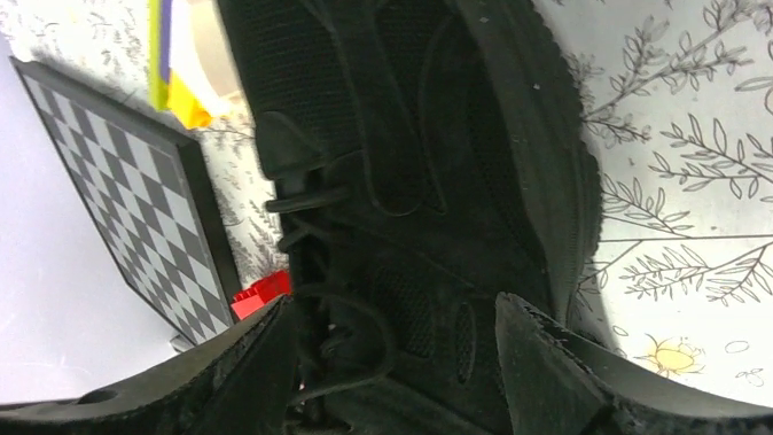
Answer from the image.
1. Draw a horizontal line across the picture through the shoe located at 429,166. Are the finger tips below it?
yes
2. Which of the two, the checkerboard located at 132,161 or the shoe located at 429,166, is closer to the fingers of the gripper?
shoe
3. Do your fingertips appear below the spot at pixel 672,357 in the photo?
no
